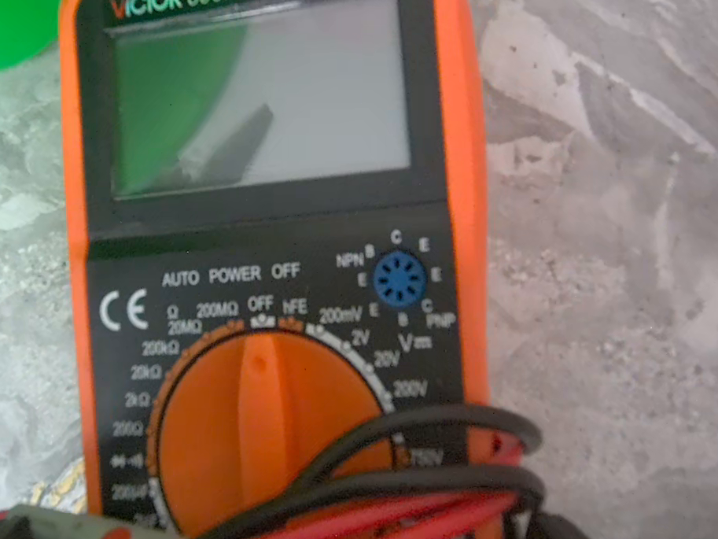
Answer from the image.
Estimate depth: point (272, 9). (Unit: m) 0.10
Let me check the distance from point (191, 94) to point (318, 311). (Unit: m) 0.05
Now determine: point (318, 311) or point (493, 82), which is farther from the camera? point (493, 82)
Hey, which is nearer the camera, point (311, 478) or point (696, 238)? point (311, 478)
